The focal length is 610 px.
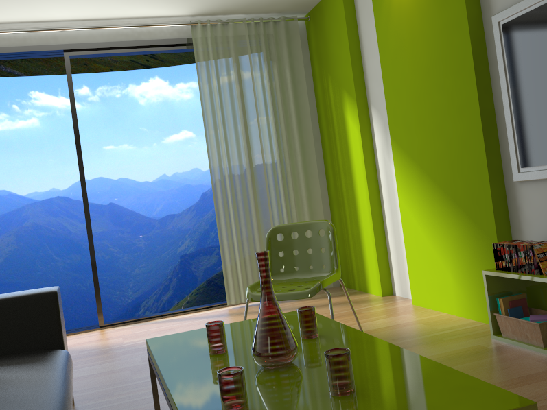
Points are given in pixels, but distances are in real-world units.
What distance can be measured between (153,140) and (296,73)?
6.32 meters

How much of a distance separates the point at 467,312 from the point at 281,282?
1222mm

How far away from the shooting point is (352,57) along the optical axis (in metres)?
5.02

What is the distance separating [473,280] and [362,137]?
1700 millimetres

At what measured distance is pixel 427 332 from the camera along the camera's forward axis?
3.68m

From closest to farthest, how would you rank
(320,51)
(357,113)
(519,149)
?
(519,149) → (357,113) → (320,51)

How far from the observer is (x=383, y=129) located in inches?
191

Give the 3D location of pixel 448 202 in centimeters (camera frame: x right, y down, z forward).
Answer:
(113, -2, 392)

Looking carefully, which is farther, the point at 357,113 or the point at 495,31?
the point at 357,113

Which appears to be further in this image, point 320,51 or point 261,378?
point 320,51

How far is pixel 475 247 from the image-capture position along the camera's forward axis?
3.71m

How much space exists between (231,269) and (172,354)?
2.96 metres

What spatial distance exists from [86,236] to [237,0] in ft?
23.5

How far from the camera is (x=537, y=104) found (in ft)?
10.3

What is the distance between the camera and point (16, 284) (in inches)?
420

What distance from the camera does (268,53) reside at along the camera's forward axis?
5.64 meters

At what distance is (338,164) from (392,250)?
1.01m

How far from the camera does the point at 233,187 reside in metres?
5.50

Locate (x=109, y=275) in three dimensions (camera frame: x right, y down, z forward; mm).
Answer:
(-3027, 1297, 11262)

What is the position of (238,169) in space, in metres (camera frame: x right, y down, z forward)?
(-0.32, -0.32, 5.49)

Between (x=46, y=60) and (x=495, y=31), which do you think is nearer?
(x=495, y=31)

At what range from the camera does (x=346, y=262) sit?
18.6ft

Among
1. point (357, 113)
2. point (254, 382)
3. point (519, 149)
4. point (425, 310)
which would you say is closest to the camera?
point (254, 382)
